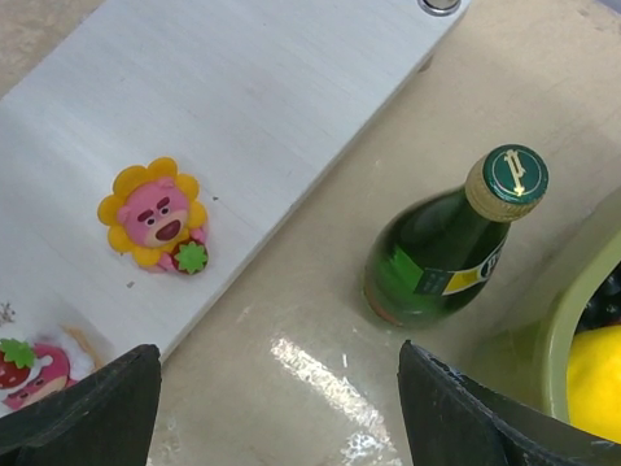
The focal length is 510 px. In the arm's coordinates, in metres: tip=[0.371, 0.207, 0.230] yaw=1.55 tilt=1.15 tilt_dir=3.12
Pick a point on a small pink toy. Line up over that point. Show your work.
Small pink toy: at (22, 373)
Going straight down, the gripper lands at: (281, 402)
Error right in the image: about -0.119 m
Error up in the image: about 0.005 m
Image right, in the arm's axes = (cos(yaw), sin(yaw)) = (cos(1.55), sin(1.55)) = (0.021, 1.000)
Image up, in the arm's axes = (-sin(yaw), cos(yaw)) = (-1.000, 0.021)
Move = error right * image right + error up * image up = -0.119 * (0.021, 1.000) + 0.005 * (-1.000, 0.021) = (-0.007, -0.119) m
New position = tip + move = (0.371, 0.207) + (-0.007, -0.119) = (0.364, 0.088) m
Length of the move = sqrt((-0.007)^2 + (-0.119)^2) = 0.119 m
Lined up before the move (within 0.02 m)? 0.119 >= 0.02, so no
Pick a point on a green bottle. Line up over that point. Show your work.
Green bottle: at (432, 260)
Going straight down, the gripper lands at: (281, 402)
Error right in the image: about 0.076 m
Error up in the image: about 0.062 m
Image right, in the arm's axes = (cos(yaw), sin(yaw)) = (cos(1.55), sin(1.55)) = (0.021, 1.000)
Image up, in the arm's axes = (-sin(yaw), cos(yaw)) = (-1.000, 0.021)
Move = error right * image right + error up * image up = 0.076 * (0.021, 1.000) + 0.062 * (-1.000, 0.021) = (-0.060, 0.077) m
New position = tip + move = (0.371, 0.207) + (-0.060, 0.077) = (0.311, 0.284) m
Length of the move = sqrt((-0.060)^2 + 0.077^2) = 0.098 m
Lined up before the move (within 0.02 m)? 0.098 >= 0.02, so no
